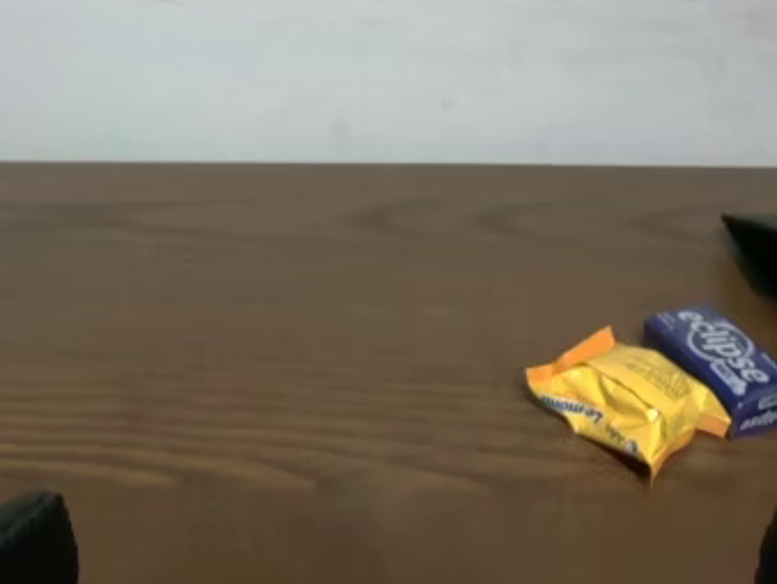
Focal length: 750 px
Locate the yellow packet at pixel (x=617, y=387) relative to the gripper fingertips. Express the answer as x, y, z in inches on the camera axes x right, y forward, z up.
[3.7, 9.4, -0.7]
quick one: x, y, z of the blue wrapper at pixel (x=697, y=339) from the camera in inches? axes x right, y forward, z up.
[5.6, 14.5, -1.3]
